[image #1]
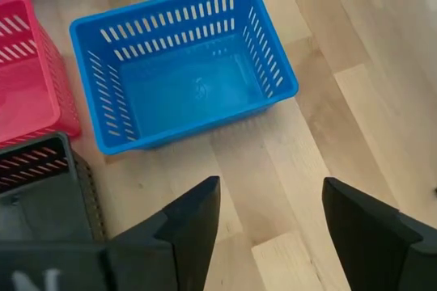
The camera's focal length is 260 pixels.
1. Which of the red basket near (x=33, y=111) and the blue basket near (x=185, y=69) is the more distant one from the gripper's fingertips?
red basket
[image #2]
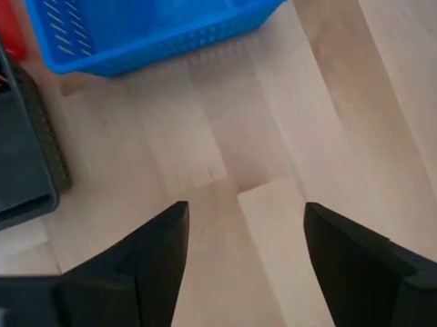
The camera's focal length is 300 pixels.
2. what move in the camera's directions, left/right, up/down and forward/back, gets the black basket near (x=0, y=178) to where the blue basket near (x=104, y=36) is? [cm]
right 7.7, up 10.6 and forward 0.2
